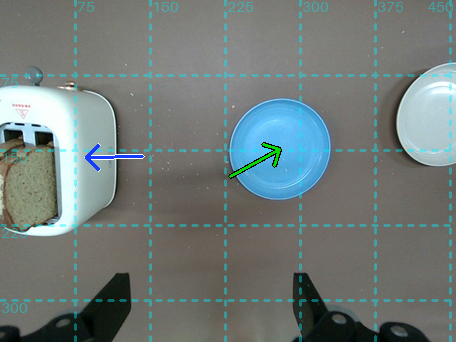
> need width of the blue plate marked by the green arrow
0.201 m.
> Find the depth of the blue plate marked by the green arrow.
0.557 m.
